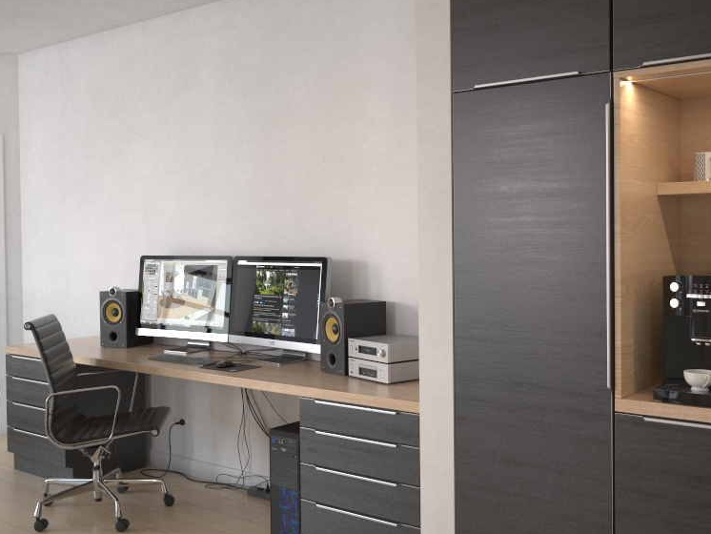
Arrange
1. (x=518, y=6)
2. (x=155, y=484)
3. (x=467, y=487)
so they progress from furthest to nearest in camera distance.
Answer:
(x=155, y=484) → (x=467, y=487) → (x=518, y=6)

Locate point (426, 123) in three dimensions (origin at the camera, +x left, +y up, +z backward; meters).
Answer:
(-0.26, 0.53, -3.13)

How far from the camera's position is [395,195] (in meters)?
3.98

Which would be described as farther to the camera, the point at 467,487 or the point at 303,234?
the point at 303,234

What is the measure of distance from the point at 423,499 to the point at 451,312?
0.72 metres

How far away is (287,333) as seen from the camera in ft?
13.8

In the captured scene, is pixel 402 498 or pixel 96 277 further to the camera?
pixel 96 277

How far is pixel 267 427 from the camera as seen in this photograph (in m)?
4.56

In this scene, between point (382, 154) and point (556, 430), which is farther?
point (382, 154)

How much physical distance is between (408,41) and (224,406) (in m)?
2.25

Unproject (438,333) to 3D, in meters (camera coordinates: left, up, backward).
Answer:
(-0.31, -0.25, -3.13)

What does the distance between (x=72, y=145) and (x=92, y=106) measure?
0.33 meters

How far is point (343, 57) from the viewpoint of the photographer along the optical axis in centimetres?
414

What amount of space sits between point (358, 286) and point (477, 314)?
118cm

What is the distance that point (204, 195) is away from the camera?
189 inches

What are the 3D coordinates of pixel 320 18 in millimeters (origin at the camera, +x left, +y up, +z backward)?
(174, 1247, -4227)

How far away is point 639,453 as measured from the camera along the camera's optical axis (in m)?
2.68

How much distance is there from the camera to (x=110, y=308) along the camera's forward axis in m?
4.96

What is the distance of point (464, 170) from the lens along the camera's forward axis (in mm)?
3043

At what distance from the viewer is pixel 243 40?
4576 mm

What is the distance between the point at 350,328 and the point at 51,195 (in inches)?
115

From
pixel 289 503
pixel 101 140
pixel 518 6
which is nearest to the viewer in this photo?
pixel 518 6

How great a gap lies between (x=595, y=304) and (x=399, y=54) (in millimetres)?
1721
